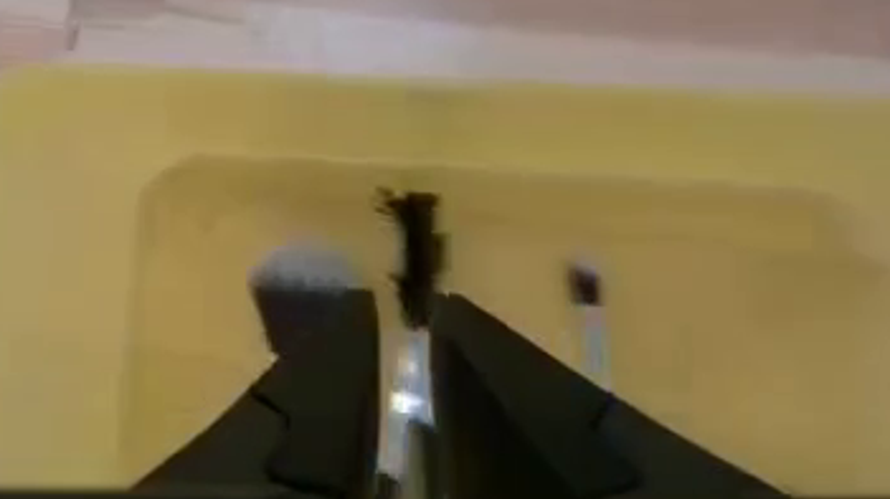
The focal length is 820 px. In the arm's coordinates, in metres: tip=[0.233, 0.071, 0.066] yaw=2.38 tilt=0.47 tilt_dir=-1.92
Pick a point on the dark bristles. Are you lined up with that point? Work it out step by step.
Dark bristles: pixel (409, 231)
Where the gripper would land: (446, 289)
Gap right in the picture ~ -0.009 m
Gap up in the picture ~ 0.014 m
Picture right, in the arm's axes = (cos(yaw), sin(yaw)) = (cos(2.38), sin(2.38)) = (-0.724, 0.690)
Picture up, in the arm's axes = (-sin(yaw), cos(yaw)) = (-0.690, -0.724)
Move = gap right * picture right + gap up * picture up = -0.009 * (-0.724, 0.690) + 0.014 * (-0.690, -0.724) = (-0.003, -0.016) m
Goal = tip + move = (0.233, 0.071) + (-0.003, -0.016) = (0.230, 0.055) m
Length of the move = sqrt((-0.003)**2 + (-0.016)**2) = 0.016 m
Lined up (within 0.02 m)? 0.016 < 0.02, so yes
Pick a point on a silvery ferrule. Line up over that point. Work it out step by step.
Silvery ferrule: pixel (401, 388)
Where the gripper would land: (446, 289)
Gap right in the picture ~ -0.010 m
Gap up in the picture ~ -0.022 m
Picture right, in the arm's axes = (cos(yaw), sin(yaw)) = (cos(2.38), sin(2.38)) = (-0.724, 0.690)
Picture up, in the arm's axes = (-sin(yaw), cos(yaw)) = (-0.690, -0.724)
Move = gap right * picture right + gap up * picture up = -0.010 * (-0.724, 0.690) + (-0.022) * (-0.690, -0.724) = (0.022, 0.009) m
Goal = tip + move = (0.233, 0.071) + (0.022, 0.009) = (0.255, 0.080) m
Length of the move = sqrt(0.022**2 + 0.009**2) = 0.024 m
Lined up to begin with (within 0.02 m)? 0.024 >= 0.02, so no
